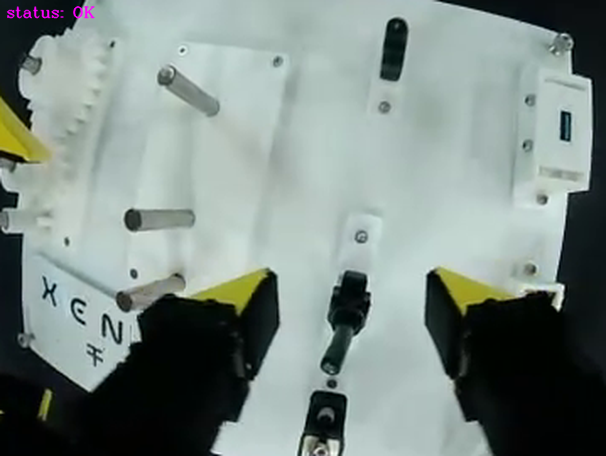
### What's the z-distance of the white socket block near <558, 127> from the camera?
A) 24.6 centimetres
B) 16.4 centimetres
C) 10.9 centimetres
C

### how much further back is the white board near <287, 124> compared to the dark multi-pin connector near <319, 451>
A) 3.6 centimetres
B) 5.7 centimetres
A

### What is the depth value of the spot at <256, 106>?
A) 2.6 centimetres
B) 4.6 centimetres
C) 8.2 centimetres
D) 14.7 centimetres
D

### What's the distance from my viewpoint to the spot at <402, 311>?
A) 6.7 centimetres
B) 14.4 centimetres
B

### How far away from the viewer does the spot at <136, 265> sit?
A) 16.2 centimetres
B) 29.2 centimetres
A

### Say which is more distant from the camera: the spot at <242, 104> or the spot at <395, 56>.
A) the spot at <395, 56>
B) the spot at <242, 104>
B

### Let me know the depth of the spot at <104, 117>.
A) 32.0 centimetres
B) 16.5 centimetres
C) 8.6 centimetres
B

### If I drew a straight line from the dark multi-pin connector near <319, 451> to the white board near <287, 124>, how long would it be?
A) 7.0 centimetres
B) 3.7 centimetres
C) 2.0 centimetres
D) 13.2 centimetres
D

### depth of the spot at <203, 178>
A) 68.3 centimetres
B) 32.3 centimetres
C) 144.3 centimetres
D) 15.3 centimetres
D

